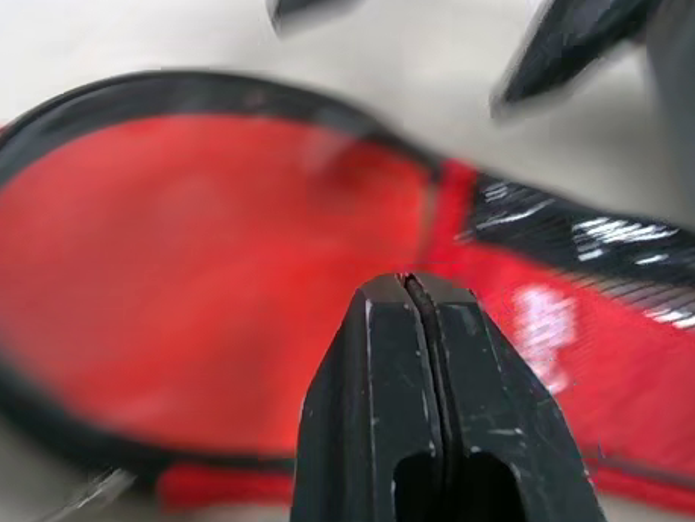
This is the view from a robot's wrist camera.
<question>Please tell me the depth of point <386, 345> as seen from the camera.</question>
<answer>about 0.072 metres</answer>
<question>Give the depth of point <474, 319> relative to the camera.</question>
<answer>about 0.076 metres</answer>
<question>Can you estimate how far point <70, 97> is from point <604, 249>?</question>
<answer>about 0.203 metres</answer>
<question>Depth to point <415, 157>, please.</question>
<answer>about 0.235 metres</answer>
